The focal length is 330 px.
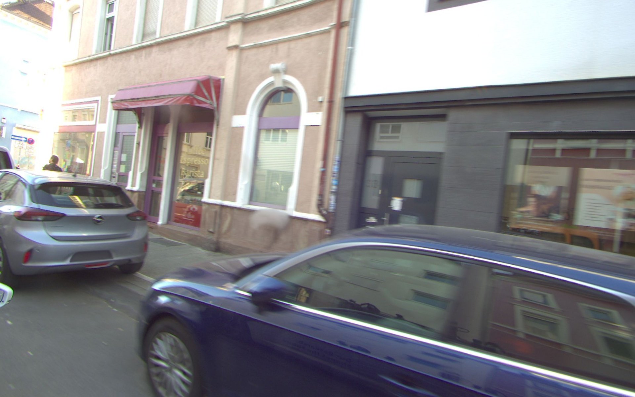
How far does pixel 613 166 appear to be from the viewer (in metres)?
4.15

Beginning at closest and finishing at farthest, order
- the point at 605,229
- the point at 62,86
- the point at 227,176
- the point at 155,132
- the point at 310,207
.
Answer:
the point at 605,229, the point at 310,207, the point at 227,176, the point at 155,132, the point at 62,86

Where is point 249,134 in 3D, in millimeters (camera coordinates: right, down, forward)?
(-1527, -1534, 7148)

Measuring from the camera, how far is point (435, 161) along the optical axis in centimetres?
523

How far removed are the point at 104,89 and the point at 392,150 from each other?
9.89 metres

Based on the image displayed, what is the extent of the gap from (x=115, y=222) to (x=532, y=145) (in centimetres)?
590

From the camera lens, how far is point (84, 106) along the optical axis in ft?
36.5

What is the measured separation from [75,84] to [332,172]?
11.2 metres

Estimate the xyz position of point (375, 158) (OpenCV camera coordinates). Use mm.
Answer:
(1009, -837, 5844)

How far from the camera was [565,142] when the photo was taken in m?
4.39

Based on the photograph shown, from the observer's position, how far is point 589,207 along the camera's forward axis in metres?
4.13

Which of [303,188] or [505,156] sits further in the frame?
[303,188]

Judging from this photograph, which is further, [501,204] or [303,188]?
[303,188]

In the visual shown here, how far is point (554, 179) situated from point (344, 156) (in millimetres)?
3059

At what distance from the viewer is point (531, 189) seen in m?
4.43

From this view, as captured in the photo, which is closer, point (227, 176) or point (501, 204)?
point (501, 204)

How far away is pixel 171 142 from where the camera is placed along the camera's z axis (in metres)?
8.66

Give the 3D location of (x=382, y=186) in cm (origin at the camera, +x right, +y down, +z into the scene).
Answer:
(111, -36, 573)

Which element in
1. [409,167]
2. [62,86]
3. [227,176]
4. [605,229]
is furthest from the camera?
[62,86]

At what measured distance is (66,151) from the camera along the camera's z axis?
11.8 meters

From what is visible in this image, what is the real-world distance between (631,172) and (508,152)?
132cm

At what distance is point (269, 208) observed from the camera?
6.86 meters

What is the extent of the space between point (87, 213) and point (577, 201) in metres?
6.38
